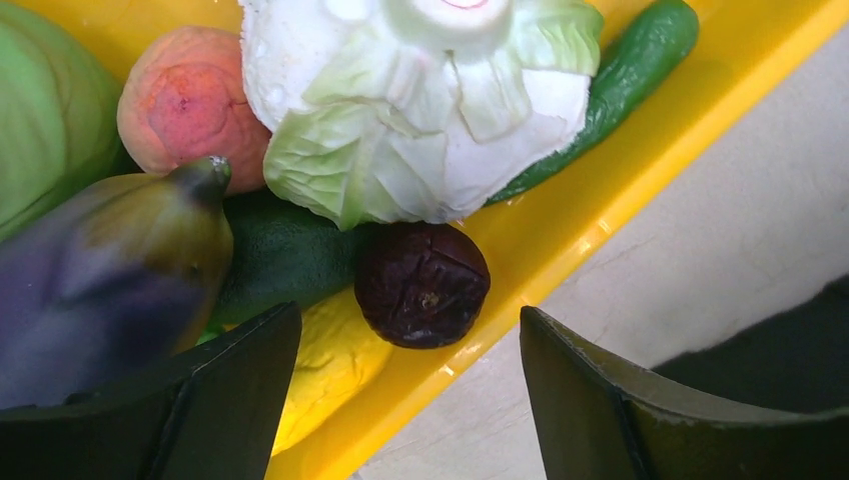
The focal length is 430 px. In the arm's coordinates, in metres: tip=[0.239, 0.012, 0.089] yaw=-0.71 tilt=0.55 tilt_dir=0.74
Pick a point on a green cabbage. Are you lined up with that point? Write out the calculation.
Green cabbage: pixel (60, 90)
Spot straight below the gripper: (408, 304)
Gap right in the picture ≈ -0.109 m
Gap up in the picture ≈ 0.071 m
Picture right, in the arm's axes = (cos(yaw), sin(yaw)) = (cos(-0.71), sin(-0.71)) = (0.758, -0.652)
Picture up, in the arm's axes = (-sin(yaw), cos(yaw)) = (0.652, 0.758)
Move = gap right × picture right + gap up × picture up = -0.109 × (0.758, -0.652) + 0.071 × (0.652, 0.758) = (-0.036, 0.125) m
New position = tip + move = (0.239, 0.012) + (-0.036, 0.125) = (0.203, 0.137) m
Length of the move = √((-0.036)² + 0.125²) = 0.130 m
Lined up (within 0.02 m)? 0.130 ≥ 0.02, so no
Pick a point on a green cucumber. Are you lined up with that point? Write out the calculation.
Green cucumber: pixel (656, 42)
Spot straight below the gripper: (408, 304)
Gap right in the picture ≈ 0.099 m
Gap up in the picture ≈ 0.095 m
Picture right, in the arm's axes = (cos(yaw), sin(yaw)) = (cos(-0.71), sin(-0.71)) = (0.758, -0.652)
Picture up, in the arm's axes = (-sin(yaw), cos(yaw)) = (0.652, 0.758)
Move = gap right × picture right + gap up × picture up = 0.099 × (0.758, -0.652) + 0.095 × (0.652, 0.758) = (0.137, 0.007) m
New position = tip + move = (0.239, 0.012) + (0.137, 0.007) = (0.376, 0.019) m
Length of the move = √(0.137² + 0.007²) = 0.137 m
Lined up (within 0.02 m)? 0.137 ≥ 0.02, so no
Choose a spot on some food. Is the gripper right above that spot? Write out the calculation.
Food: pixel (186, 119)
Spot straight below the gripper: (408, 304)
Gap right in the picture ≈ -0.069 m
Gap up in the picture ≈ 0.063 m
Picture right, in the arm's axes = (cos(yaw), sin(yaw)) = (cos(-0.71), sin(-0.71)) = (0.758, -0.652)
Picture up, in the arm's axes = (-sin(yaw), cos(yaw)) = (0.652, 0.758)
Move = gap right × picture right + gap up × picture up = -0.069 × (0.758, -0.652) + 0.063 × (0.652, 0.758) = (-0.011, 0.093) m
New position = tip + move = (0.239, 0.012) + (-0.011, 0.093) = (0.228, 0.105) m
Length of the move = √((-0.011)² + 0.093²) = 0.094 m
Lined up (within 0.02 m)? 0.094 ≥ 0.02, so no
